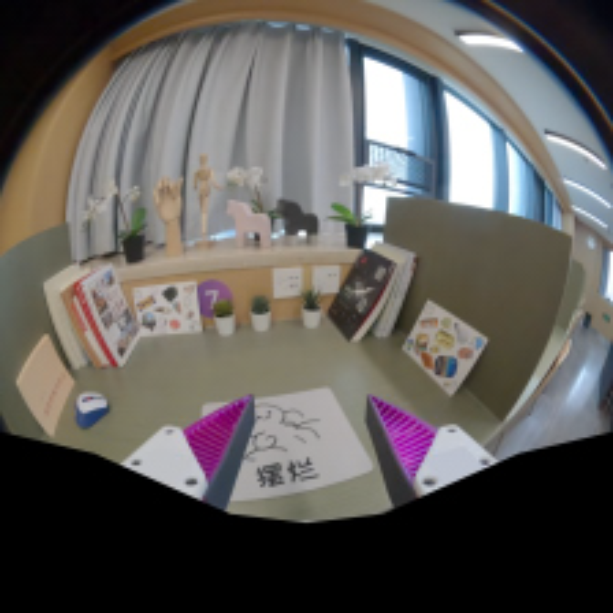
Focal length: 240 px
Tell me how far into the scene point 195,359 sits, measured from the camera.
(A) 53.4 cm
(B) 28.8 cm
A
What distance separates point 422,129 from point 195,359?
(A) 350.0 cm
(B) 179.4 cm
B
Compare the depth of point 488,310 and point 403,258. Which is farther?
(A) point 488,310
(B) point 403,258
B
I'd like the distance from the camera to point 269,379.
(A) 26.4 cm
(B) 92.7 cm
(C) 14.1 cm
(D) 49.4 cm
D
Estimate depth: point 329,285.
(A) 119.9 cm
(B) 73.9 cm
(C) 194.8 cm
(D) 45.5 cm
B
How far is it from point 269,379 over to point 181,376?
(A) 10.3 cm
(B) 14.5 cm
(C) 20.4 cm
C
